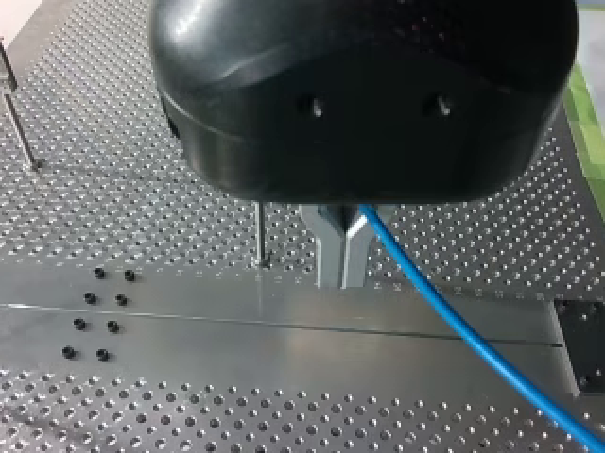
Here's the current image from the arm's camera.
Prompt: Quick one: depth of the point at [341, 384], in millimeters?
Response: About 498 millimeters

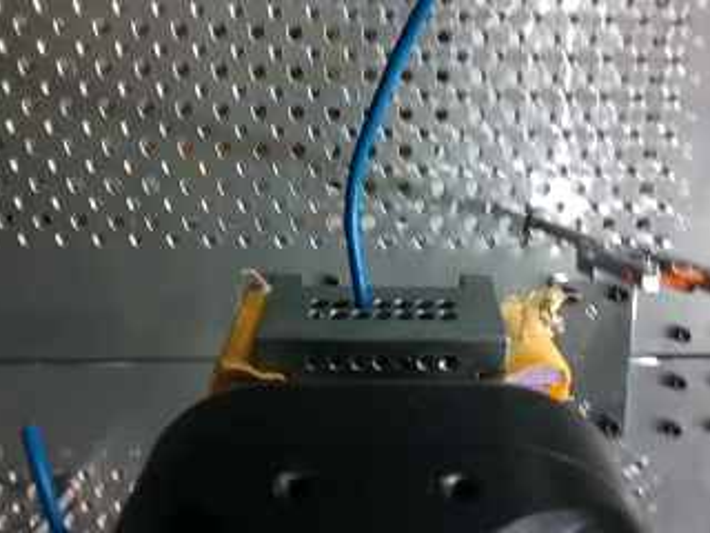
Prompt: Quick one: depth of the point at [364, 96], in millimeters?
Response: About 378 millimeters

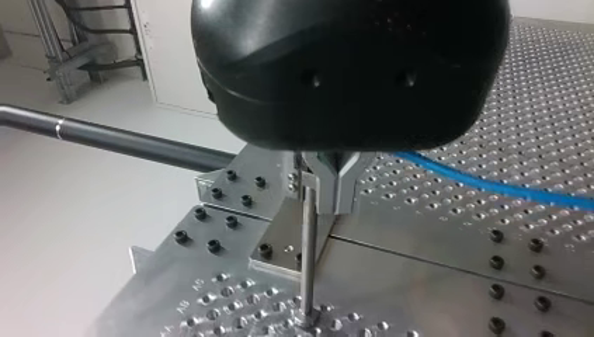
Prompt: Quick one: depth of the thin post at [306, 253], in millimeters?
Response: About 248 millimeters

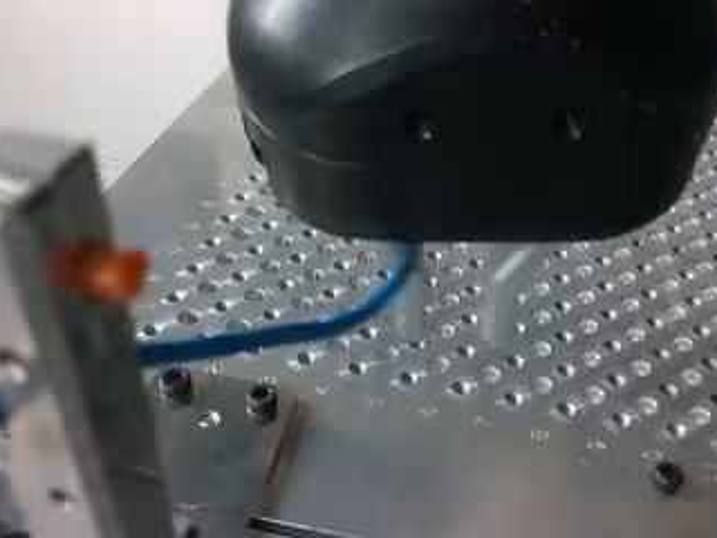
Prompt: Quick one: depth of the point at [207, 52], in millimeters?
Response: About 1407 millimeters

